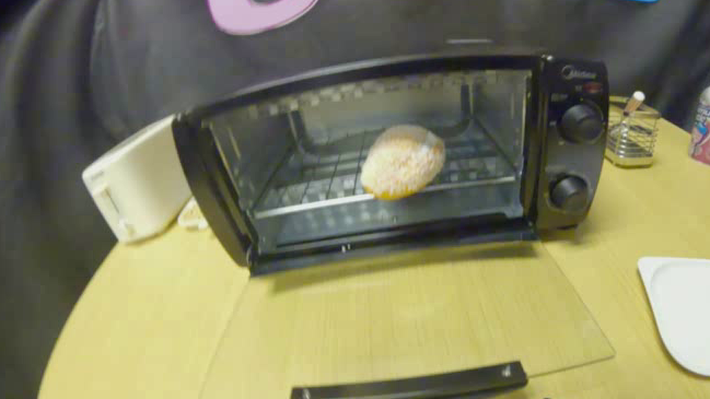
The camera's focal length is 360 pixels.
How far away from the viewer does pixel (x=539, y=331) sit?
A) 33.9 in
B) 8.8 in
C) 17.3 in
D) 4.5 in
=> B)
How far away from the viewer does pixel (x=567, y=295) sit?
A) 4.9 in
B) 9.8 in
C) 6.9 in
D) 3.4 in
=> B)
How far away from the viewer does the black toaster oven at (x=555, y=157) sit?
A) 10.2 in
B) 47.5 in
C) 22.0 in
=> A)
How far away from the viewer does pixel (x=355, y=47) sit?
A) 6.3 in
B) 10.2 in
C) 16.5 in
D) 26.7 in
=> D)
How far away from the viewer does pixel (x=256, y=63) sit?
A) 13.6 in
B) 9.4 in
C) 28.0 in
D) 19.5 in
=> C)
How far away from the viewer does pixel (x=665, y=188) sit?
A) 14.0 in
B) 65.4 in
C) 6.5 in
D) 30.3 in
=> A)
